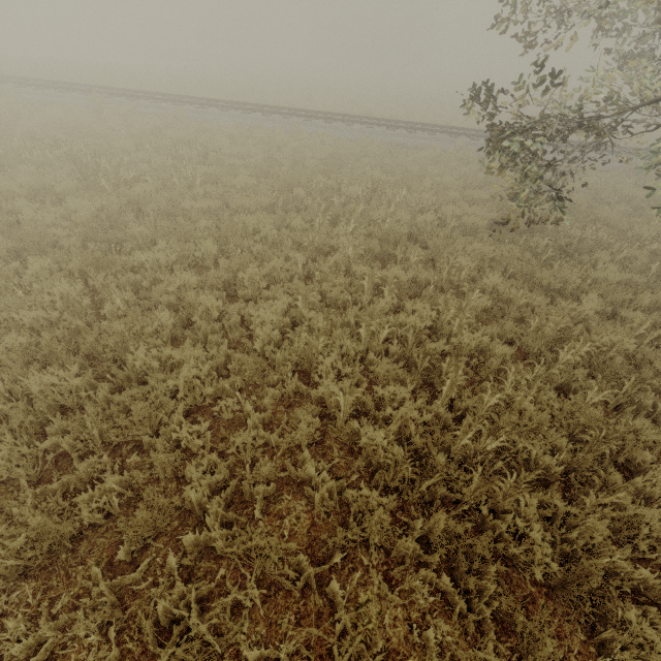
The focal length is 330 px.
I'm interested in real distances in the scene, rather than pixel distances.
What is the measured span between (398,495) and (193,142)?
554 inches

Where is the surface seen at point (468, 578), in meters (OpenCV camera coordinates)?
(1.27, 2.29, 3.05)

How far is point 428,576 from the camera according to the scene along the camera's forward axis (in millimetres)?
3180

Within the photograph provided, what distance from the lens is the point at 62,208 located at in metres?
8.22

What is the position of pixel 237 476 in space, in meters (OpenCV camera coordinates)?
(-1.10, 1.72, 3.89)

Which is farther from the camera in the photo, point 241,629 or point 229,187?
point 229,187

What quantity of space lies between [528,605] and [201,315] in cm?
557

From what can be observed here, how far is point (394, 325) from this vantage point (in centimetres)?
586

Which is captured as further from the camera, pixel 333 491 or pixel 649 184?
pixel 649 184

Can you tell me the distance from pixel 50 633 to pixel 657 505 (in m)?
5.99

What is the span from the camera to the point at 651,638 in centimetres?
268

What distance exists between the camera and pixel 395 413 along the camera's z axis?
4.06m

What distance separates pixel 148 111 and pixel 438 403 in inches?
781

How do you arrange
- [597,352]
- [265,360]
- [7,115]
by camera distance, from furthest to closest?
[7,115] → [597,352] → [265,360]

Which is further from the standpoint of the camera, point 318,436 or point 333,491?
point 318,436

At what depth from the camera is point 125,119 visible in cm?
1602

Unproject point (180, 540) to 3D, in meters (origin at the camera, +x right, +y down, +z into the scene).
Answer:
(-1.53, 2.14, 3.36)

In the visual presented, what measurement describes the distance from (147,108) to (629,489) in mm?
22327

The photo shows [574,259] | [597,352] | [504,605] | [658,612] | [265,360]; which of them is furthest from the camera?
[574,259]

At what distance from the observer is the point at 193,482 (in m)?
3.44
